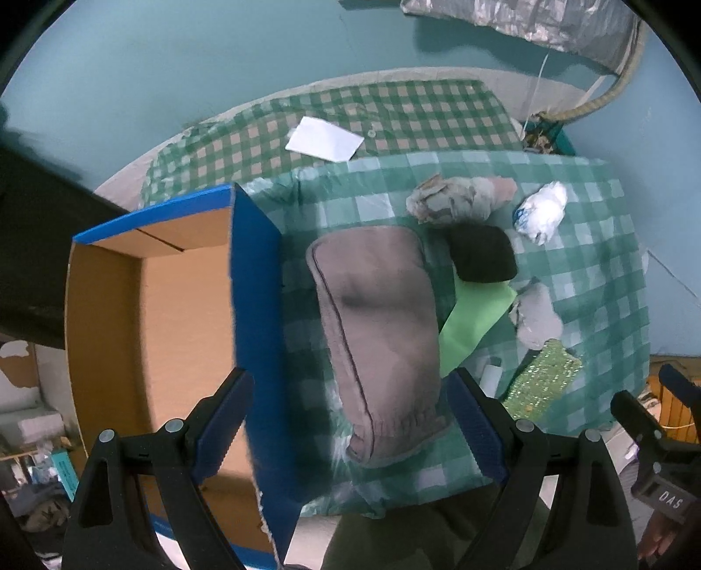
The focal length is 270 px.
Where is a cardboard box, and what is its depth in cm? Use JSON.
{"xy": [154, 335], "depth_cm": 26.3}
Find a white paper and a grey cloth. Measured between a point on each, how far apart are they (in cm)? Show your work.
White paper: at (315, 137), depth ≈ 63.0 cm
Grey cloth: at (373, 286), depth ≈ 23.0 cm
Difference across the image ≈ 43.1 cm
Depth difference = 63.0 − 23.0 = 40.0 cm
Straight-line distance = √(difference across the image² + depth difference²) = √(43.1² + 40.0²) = 58.8 cm
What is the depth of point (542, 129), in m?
0.868
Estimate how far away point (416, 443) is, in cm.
17.9
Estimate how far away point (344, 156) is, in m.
0.619
